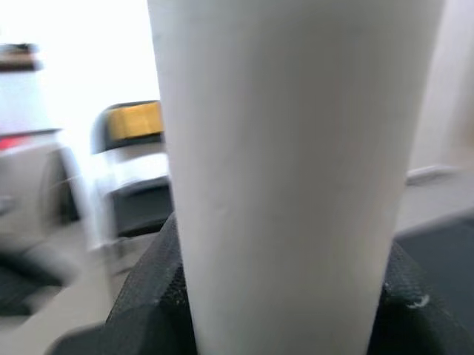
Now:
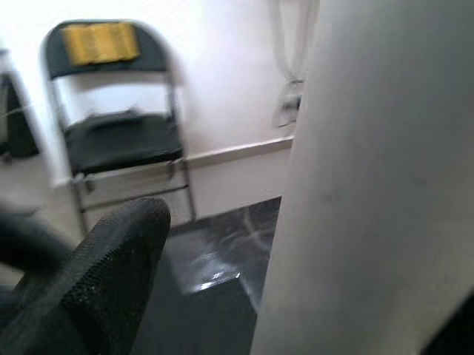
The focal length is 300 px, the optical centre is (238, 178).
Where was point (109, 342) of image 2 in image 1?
on the gripper
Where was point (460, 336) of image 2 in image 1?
on the gripper
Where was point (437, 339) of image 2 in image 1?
on the gripper
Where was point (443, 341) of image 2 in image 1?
on the gripper
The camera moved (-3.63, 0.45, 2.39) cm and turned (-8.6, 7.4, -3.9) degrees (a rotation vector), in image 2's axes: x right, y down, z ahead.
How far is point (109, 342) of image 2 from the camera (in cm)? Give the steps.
Match in image 1: it moves with the camera, so can't triangulate
Depth ≈ 6.1 cm
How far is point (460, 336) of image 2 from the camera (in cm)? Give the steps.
Match in image 1: it moves with the camera, so can't triangulate
Depth ≈ 6.3 cm
